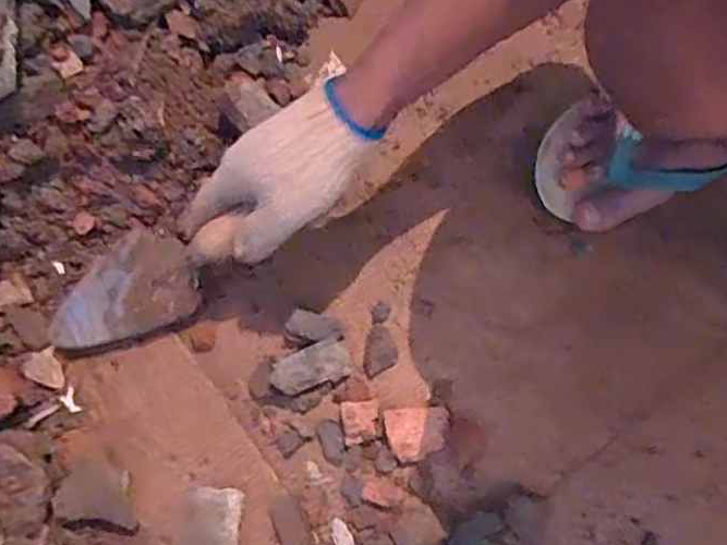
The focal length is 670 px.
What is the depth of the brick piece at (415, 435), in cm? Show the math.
Opposite edges: (382, 423), (448, 423)
Real size ≈ 5.5 cm
Size in the image = 448 - 382 = 66 px
Depth = focal length * real size / size in the image = 670 * 5.5 / 66 = 55.8 cm
